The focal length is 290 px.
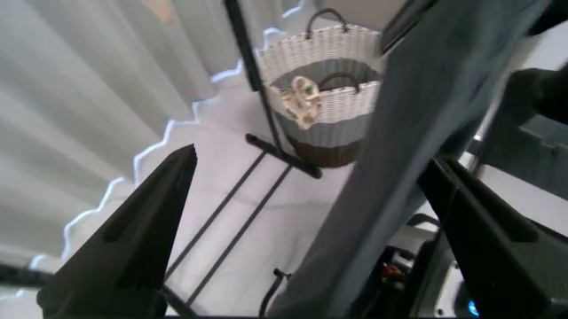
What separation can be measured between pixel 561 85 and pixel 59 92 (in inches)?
50.71

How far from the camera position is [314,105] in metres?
0.868

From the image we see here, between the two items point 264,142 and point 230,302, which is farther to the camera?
point 264,142

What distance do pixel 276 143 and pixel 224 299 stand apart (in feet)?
2.018

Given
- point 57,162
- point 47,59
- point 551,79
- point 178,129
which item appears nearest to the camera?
point 551,79

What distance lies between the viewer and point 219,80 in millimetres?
1553

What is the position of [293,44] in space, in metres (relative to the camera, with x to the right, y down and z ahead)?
(0.042, -0.418, 1.020)

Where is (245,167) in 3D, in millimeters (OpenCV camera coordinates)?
(-161, 22, 1293)

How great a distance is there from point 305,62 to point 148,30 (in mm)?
612

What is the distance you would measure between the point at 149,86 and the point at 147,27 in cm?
25.2

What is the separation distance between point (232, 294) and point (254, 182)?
1.478 ft

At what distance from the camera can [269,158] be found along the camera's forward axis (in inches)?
51.09

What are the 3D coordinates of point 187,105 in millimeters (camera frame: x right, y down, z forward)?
(-456, -274, 1398)

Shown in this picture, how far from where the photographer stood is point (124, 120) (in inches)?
48.00

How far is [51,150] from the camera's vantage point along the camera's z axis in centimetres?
104.7

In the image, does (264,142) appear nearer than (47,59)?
No

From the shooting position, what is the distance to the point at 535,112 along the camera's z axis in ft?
1.407

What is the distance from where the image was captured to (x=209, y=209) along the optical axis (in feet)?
3.981

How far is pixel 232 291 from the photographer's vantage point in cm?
103.9

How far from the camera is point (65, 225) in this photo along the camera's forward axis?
4.031 ft

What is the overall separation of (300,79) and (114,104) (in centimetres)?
79.6

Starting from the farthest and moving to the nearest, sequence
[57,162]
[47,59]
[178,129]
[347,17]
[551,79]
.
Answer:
[347,17]
[178,129]
[57,162]
[47,59]
[551,79]

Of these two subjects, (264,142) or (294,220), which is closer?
(294,220)
